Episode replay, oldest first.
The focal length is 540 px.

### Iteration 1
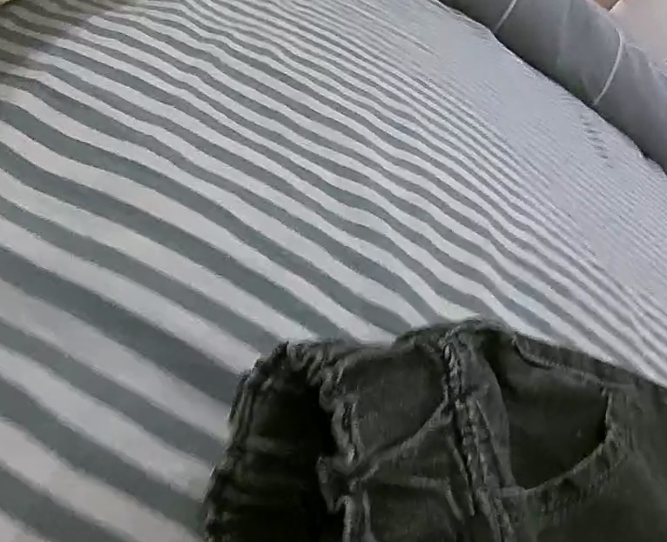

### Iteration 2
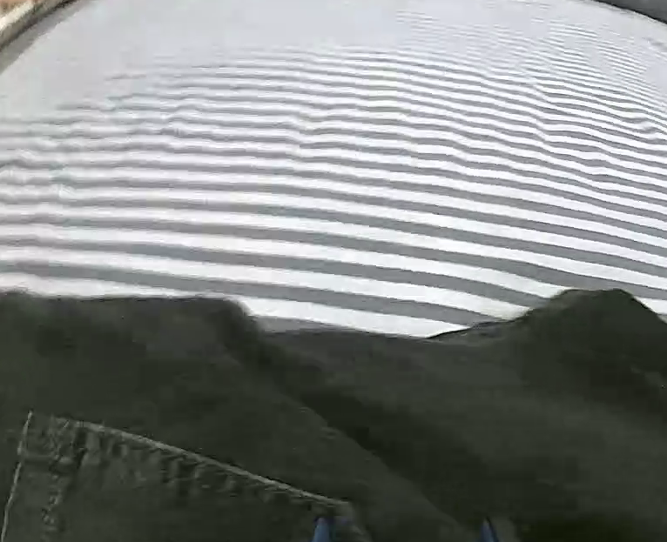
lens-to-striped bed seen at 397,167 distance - 290 mm
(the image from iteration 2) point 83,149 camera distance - 307 mm
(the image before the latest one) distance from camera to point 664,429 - 206 mm
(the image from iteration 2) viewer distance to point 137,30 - 490 mm
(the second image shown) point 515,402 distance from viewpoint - 159 mm
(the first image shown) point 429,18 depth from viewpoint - 530 mm
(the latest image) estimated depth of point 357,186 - 275 mm
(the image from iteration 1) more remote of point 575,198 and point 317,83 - Point 575,198
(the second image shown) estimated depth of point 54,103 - 365 mm
